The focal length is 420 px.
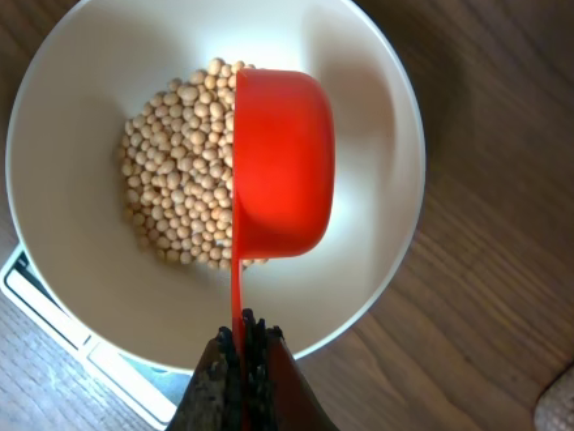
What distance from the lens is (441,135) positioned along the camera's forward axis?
0.886 ft

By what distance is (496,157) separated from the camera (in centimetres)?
27.2

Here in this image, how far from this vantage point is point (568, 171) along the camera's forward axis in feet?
0.900

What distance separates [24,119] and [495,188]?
0.260 meters

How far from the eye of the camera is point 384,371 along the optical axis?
0.278 metres

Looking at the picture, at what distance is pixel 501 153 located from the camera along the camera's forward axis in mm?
272

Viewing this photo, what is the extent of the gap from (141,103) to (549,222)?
25.0cm

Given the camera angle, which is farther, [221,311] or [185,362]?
[221,311]

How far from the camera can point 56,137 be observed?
0.596 feet

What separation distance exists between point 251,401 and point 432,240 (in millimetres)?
224

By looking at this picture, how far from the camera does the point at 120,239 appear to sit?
0.214 metres

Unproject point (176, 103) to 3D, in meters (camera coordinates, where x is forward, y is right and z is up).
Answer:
(0.220, -0.059, 0.060)

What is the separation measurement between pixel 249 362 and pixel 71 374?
0.249m

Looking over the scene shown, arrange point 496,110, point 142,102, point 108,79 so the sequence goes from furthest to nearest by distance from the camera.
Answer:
point 496,110 > point 142,102 > point 108,79

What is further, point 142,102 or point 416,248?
point 416,248

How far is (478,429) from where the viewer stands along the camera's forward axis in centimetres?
28.2

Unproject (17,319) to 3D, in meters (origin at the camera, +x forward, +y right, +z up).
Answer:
(0.268, -0.184, -0.071)

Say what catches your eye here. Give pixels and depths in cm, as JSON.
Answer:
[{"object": "beans", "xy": [179, 173], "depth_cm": 22.1}, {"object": "red scoop", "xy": [279, 162], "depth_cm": 12.5}, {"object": "bowl", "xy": [75, 73], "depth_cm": 17.7}]
